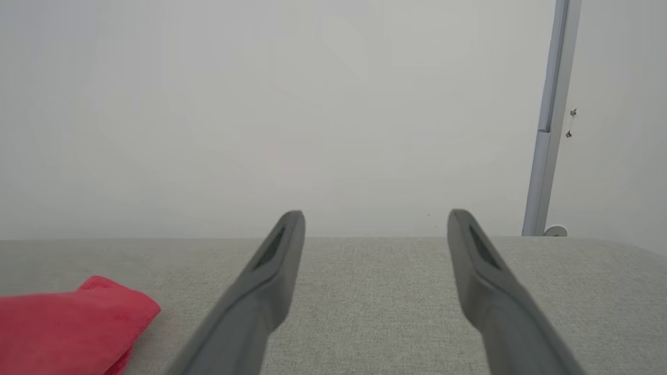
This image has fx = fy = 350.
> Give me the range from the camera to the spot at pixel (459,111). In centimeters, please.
The depth is 52.3 centimeters.
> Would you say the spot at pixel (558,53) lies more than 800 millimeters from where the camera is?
No
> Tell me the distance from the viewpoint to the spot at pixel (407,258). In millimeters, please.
Roughly 402 millimeters from the viewpoint.
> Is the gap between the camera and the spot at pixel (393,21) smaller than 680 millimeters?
Yes
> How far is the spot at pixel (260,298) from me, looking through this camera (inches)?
Close to 3.6 inches.
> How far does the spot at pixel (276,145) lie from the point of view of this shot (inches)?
The spot at pixel (276,145) sits about 22.4 inches away.
